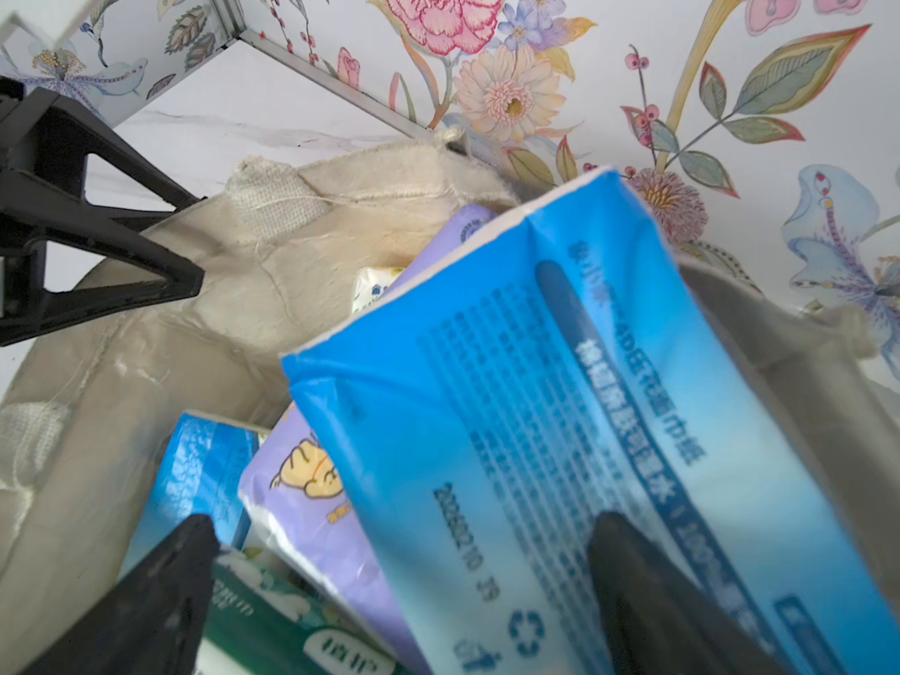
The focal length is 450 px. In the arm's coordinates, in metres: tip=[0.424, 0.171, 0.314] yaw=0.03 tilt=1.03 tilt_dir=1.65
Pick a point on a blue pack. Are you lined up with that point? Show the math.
Blue pack: pixel (533, 393)
Spot straight below the gripper: (403, 543)
Gap right in the picture: about 0.028 m
Gap up in the picture: about 0.024 m
Picture right, in the arm's axes = (cos(yaw), sin(yaw)) = (cos(0.03), sin(0.03)) = (1.000, 0.030)
Picture up, in the arm's axes = (-sin(yaw), cos(yaw)) = (-0.030, 1.000)
Move = gap right * picture right + gap up * picture up = 0.028 * (1.000, 0.030) + 0.024 * (-0.030, 1.000) = (0.027, 0.025) m
Target = tip + move = (0.424, 0.171) + (0.027, 0.025) = (0.451, 0.196) m
Distance to move = sqrt(0.027^2 + 0.025^2) = 0.037 m
Lined up (within 0.02 m)? 0.037 >= 0.02, so no
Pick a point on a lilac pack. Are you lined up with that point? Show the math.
Lilac pack: pixel (292, 496)
Spot straight below the gripper: (403, 543)
Gap right in the picture: about -0.043 m
Gap up in the picture: about 0.017 m
Picture right, in the arm's axes = (cos(yaw), sin(yaw)) = (cos(0.03), sin(0.03)) = (1.000, 0.030)
Picture up, in the arm's axes = (-sin(yaw), cos(yaw)) = (-0.030, 1.000)
Move = gap right * picture right + gap up * picture up = -0.043 * (1.000, 0.030) + 0.017 * (-0.030, 1.000) = (-0.044, 0.016) m
Target = tip + move = (0.424, 0.171) + (-0.044, 0.016) = (0.380, 0.187) m
Distance to move = sqrt((-0.044)^2 + 0.016^2) = 0.047 m
Lined up (within 0.02 m)? 0.047 >= 0.02, so no
